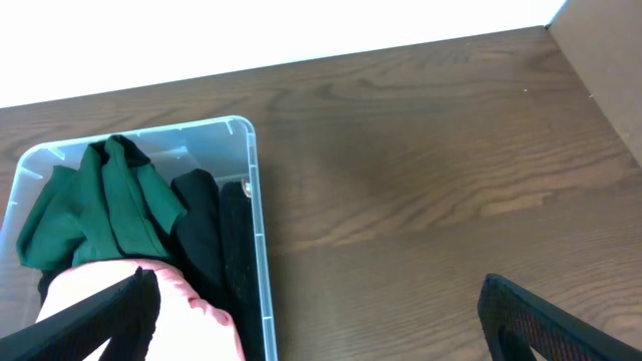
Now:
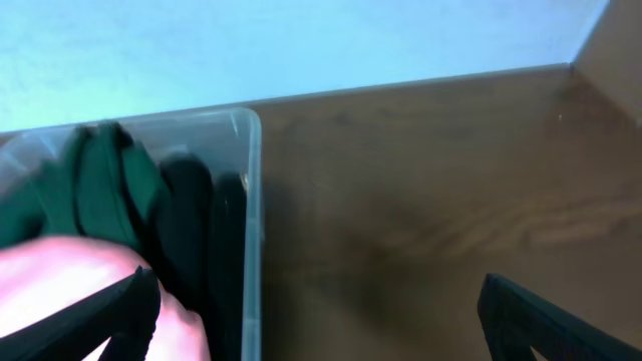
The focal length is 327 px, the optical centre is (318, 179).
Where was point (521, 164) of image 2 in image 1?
[483, 141]
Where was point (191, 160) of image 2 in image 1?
[196, 171]
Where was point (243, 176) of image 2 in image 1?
[244, 186]
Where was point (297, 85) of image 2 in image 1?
[280, 54]
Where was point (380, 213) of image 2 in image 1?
[360, 191]
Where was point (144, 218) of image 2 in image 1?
[169, 233]
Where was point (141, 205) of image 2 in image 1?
[167, 227]
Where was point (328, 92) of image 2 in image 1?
[311, 59]
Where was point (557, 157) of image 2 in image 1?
[515, 134]
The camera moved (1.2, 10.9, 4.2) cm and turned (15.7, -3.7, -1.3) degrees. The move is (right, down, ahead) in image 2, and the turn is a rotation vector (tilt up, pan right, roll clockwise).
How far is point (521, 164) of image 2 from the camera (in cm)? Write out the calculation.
Same point in image 1: (483, 141)
Lens distortion: small
Corrected for the turn = (483, 141) rotated by (-15.7, 3.7, 1.3) degrees = (512, 236)
Shift in y = 236 - 164 = 72 px
Pixels from centre = 236 - 179 = 57 px
Depth = (focal length × move down - pixels from centre × move ahead) / shift = (327 × 10.9 - 57 × 4.2) / 72 = (3564.3 - 239.4) / 72 = 3324.9 / 72 = 46.2 cm
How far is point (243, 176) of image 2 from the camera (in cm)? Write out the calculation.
Same point in image 1: (244, 186)
Lens distortion: small
Corrected for the turn = (244, 186) rotated by (-15.7, 3.7, 1.3) degrees = (262, 276)
Shift in y = 276 - 176 = 100 px
Pixels from centre = 276 - 179 = 97 px
Depth = (focal length × move down - pixels from centre × move ahead) / shift = (327 × 10.9 - 97 × 4.2) / 100 = (3564.3 - 407.4) / 100 = 3156.9 / 100 = 31.6 cm
